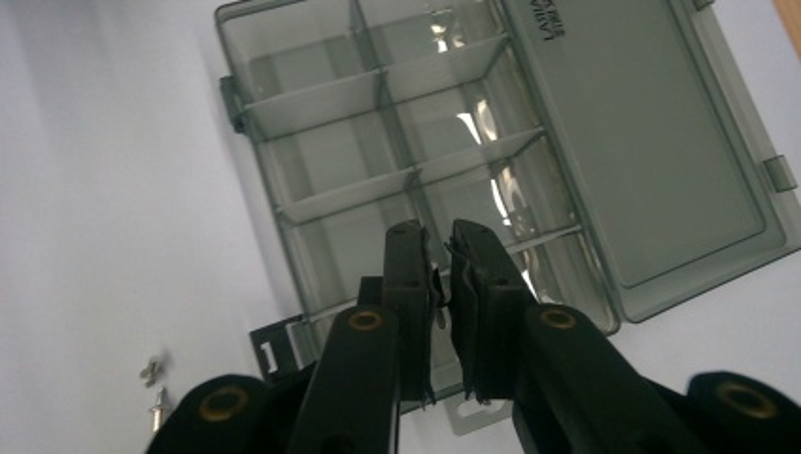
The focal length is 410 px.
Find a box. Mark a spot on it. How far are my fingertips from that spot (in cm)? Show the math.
Where the fingertips would meet: at (432, 258), depth ≈ 11.2 cm
Box: at (378, 190), depth ≈ 19.7 cm
Forward = object depth − fingertip depth = 19.7 − 11.2 = 8.5 cm
Right of the fingertips ≈ -1.9 cm
Down from the fingertips ≈ -2.6 cm
Total distance = √(forward² + right² + down²) = √(8.5² + (-1.9)² + (-2.6)²) = 9.1 cm
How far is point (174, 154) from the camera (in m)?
0.214
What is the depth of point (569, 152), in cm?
22.4
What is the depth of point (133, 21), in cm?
22.1
